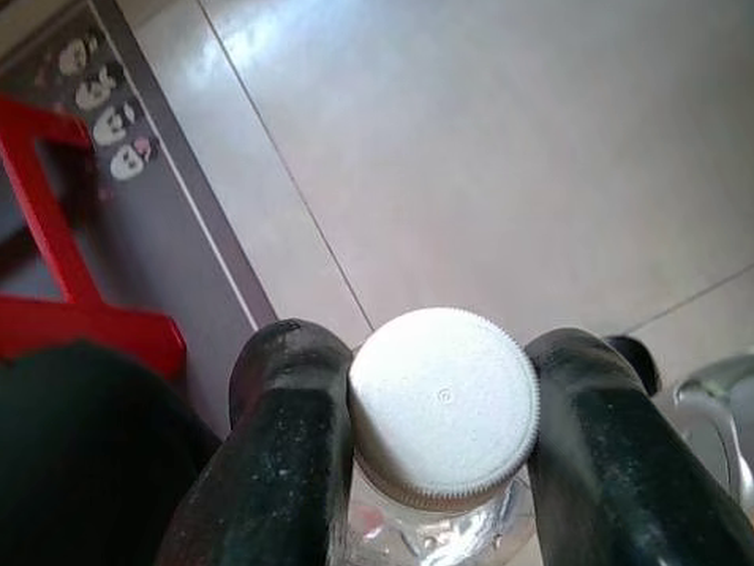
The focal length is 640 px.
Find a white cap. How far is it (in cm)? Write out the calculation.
Position in the image: (443, 384)
Endpoints: (444, 309), (444, 509)
Apparent size = 509 − 309 = 200 px
Actual size ≈ 2.8 cm
Distance = focal length × actual size / apparent size = 640 × 2.8 / 200 = 9.0 cm
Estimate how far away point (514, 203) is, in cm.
66.1
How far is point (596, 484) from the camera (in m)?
0.064
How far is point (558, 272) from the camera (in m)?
0.647
